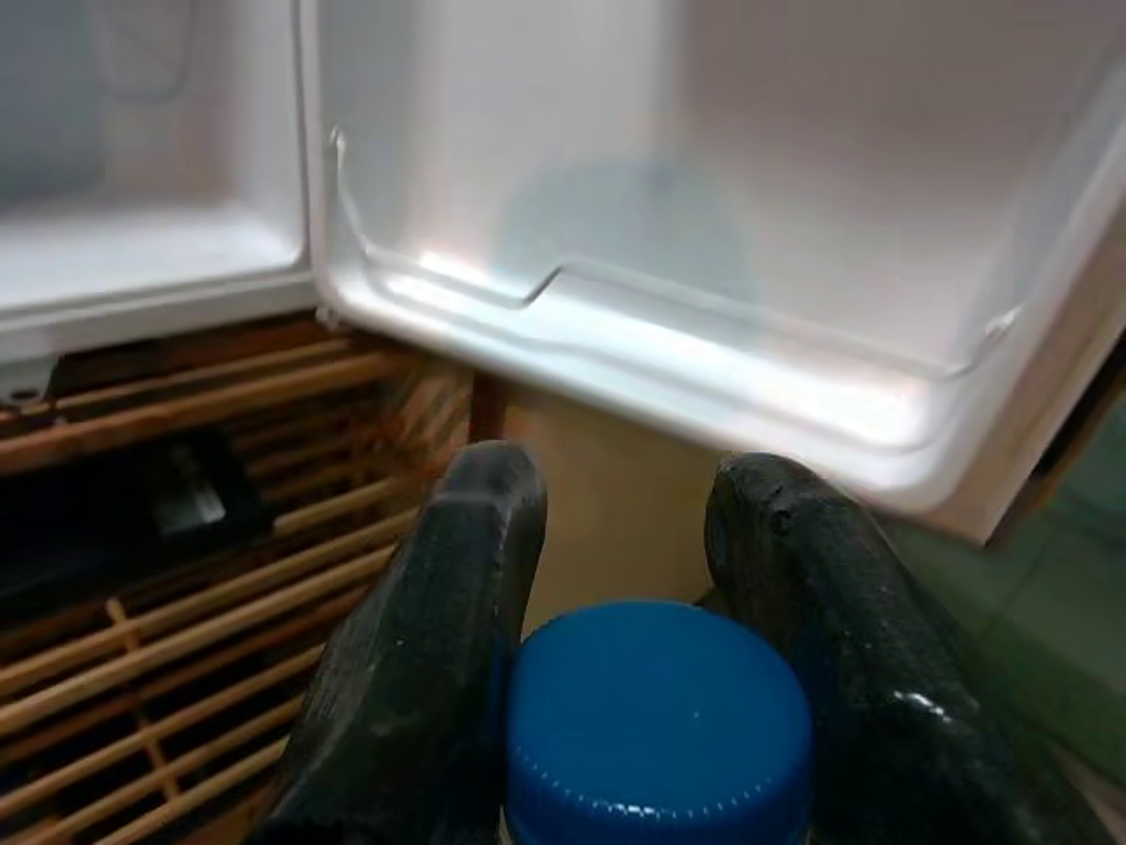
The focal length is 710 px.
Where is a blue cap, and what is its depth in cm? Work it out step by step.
Location: (655, 715)
Edge pixels: (509, 722), (810, 722)
Apparent size = 810 - 509 = 301 px
True size ≈ 2.7 cm
Depth = focal length * true size / apparent size = 710 * 2.7 / 301 = 6.4 cm
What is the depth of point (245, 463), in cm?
56.4
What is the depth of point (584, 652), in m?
0.069
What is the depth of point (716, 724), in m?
0.062
